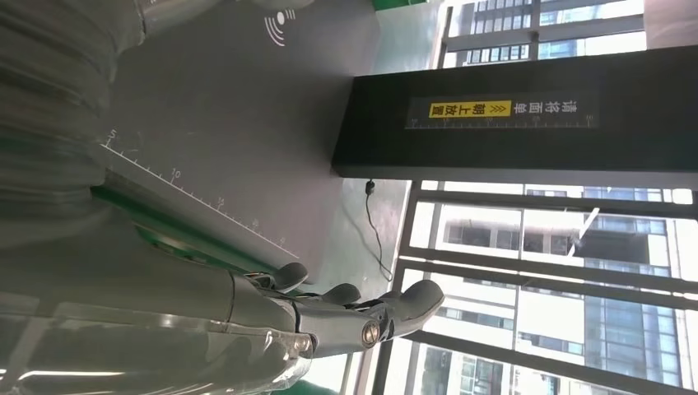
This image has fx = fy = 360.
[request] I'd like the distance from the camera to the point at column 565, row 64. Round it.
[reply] 26 centimeters
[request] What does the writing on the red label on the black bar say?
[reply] The label is yellow, not red, with Chinese characters.
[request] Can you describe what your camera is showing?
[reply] My grey robotic hand is over a dark grey surface with a printed ruler scale, beside a black bar with a Chinese label, and large windows look out on buildings.
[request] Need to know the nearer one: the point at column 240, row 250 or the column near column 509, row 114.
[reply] the point at column 240, row 250
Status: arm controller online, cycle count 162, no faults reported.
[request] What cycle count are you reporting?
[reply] 162 cycles
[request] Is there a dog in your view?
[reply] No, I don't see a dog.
